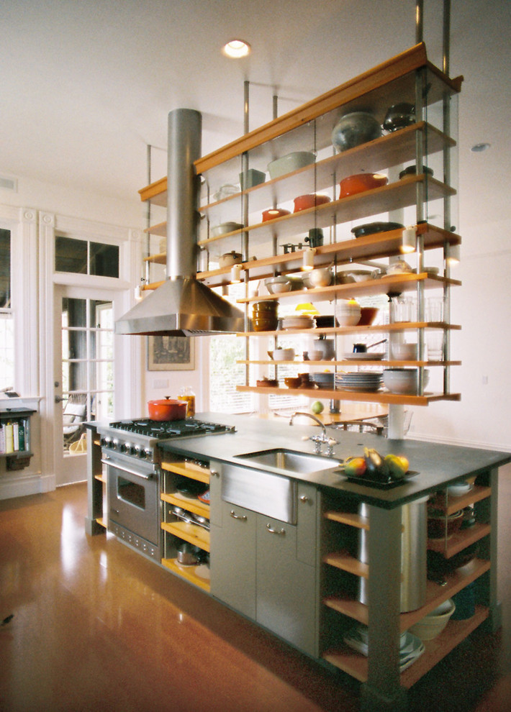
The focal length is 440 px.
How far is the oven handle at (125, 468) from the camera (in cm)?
307.1
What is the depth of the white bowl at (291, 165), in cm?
282.2
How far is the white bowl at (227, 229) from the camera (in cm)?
329.1
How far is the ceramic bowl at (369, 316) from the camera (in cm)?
252.9
